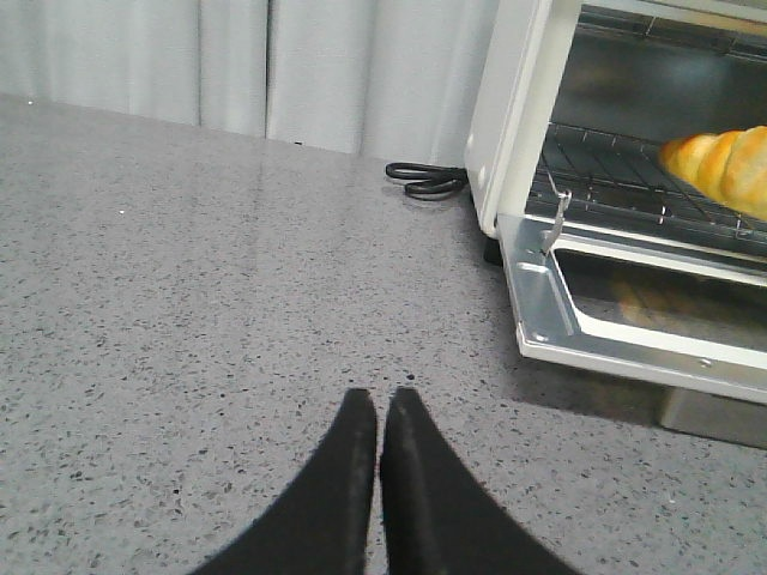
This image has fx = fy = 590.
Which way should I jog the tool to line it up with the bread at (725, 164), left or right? right
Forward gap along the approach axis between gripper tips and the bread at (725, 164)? 265 mm
